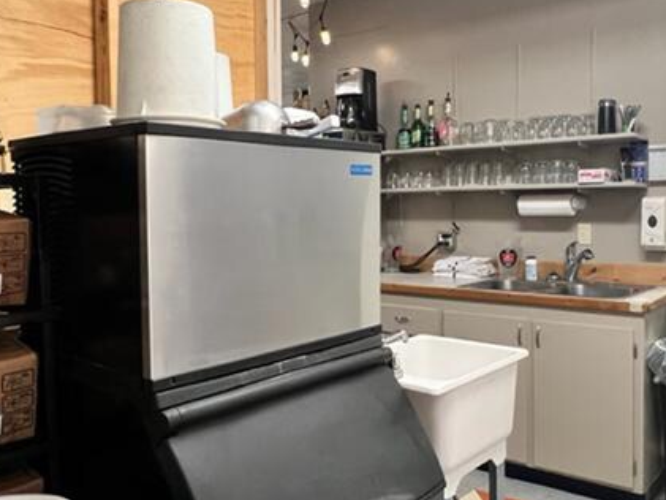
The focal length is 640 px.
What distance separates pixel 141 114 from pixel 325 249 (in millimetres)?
511

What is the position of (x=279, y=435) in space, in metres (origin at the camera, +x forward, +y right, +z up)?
(1.38, -0.11, -0.39)

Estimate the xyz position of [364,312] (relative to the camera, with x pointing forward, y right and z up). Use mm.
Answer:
(1689, 84, -163)

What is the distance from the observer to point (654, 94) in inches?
131

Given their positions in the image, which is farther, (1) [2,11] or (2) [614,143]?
(2) [614,143]

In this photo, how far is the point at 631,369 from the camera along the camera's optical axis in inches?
113

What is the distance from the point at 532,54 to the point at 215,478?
327cm

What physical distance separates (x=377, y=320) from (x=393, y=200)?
9.44 feet

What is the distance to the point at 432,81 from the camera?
420 centimetres

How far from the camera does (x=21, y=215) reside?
1.60 m

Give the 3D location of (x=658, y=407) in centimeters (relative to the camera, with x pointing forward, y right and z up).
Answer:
(300, 155, -75)

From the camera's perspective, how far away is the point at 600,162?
11.6 feet

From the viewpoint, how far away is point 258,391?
1382 millimetres

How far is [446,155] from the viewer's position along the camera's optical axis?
4115 mm

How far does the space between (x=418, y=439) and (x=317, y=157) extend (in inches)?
30.5

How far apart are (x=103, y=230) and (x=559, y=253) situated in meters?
2.97

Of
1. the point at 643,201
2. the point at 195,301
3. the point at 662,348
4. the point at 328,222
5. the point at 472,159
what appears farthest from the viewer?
the point at 472,159

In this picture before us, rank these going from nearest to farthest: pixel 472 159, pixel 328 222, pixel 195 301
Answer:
pixel 195 301 < pixel 328 222 < pixel 472 159

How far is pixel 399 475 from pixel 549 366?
1787 mm

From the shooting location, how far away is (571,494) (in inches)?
122

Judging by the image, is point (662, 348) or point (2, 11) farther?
point (662, 348)

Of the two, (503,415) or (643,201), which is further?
(643,201)

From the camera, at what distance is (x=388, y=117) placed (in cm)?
444
